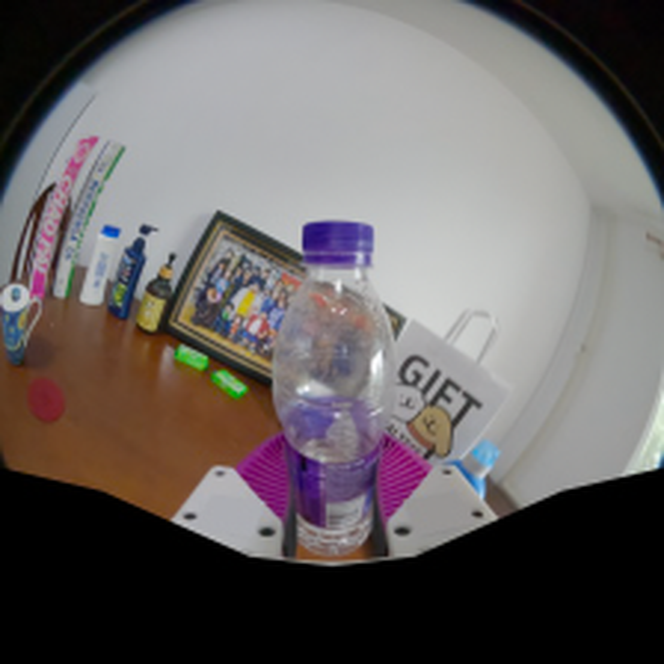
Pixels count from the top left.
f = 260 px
how far away is pixel (241,374) from the camera in this shot
=> 0.642 m
Work out how far pixel (339,217) is from the camera's viewpoint.
=> 0.681 m
depth from camera for pixel (250,437)
=> 0.450 m
Distance of pixel (250,437) relative to pixel (419,372)?
=> 0.389 m
please estimate depth for pixel (446,149)
=> 0.656 m
What's the depth to pixel (419,372)?
=> 0.564 m
Looking at this photo, what's the depth of pixel (419,152)?
=> 0.649 m
